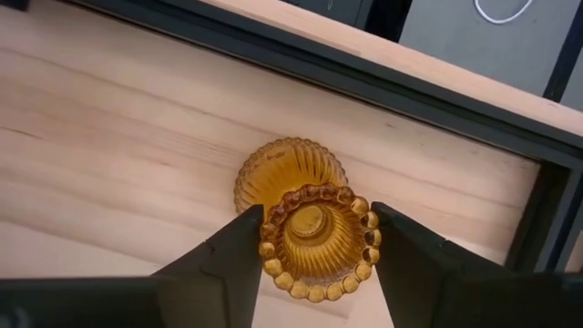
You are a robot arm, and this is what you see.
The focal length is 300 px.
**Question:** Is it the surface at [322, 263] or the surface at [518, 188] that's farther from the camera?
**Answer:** surface at [518, 188]

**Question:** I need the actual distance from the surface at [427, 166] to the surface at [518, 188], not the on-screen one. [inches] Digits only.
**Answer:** 2.6

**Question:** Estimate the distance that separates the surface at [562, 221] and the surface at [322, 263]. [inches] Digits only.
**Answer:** 6.7

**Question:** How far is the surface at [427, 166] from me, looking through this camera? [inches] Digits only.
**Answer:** 7.4

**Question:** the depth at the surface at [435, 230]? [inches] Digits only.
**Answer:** 7.6

